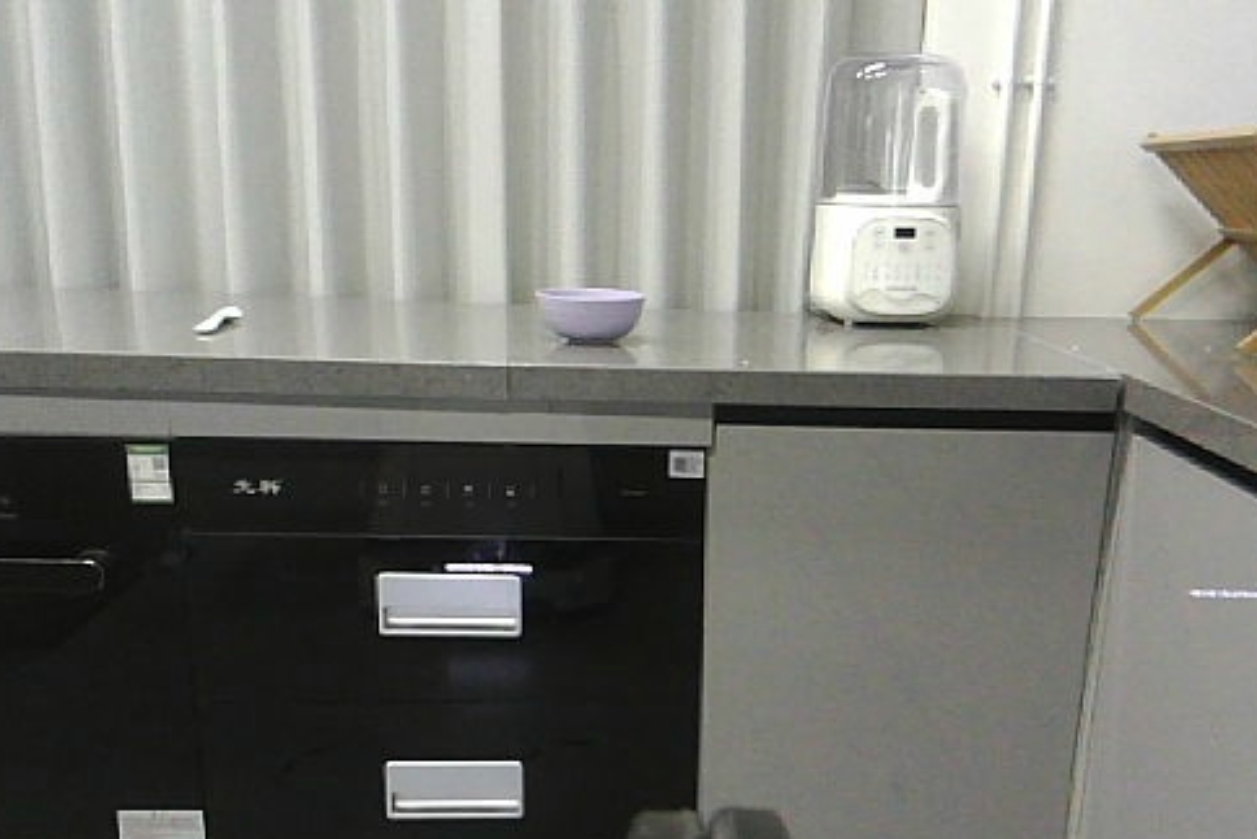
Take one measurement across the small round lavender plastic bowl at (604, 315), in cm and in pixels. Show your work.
True size ≈ 11.5 cm
Edge pixels: (544, 315), (640, 315)
Apparent size = 640 − 544 = 96 px
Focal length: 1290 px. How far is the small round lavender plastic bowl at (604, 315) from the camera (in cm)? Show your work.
Distance = focal length × true size / apparent size = 1290 × 11.5 / 96 = 154.5 cm
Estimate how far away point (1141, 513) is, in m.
1.429
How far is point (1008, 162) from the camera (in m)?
1.982
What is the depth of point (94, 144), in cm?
196.4
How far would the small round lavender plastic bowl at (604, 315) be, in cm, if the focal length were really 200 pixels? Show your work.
Distance = focal length × true size / apparent size = 200 × 11.5 / 96 = 24.0 cm
